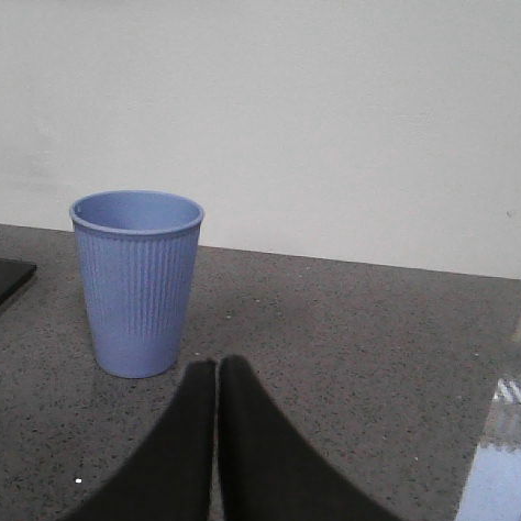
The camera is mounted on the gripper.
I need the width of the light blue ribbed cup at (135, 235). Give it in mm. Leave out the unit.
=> 65
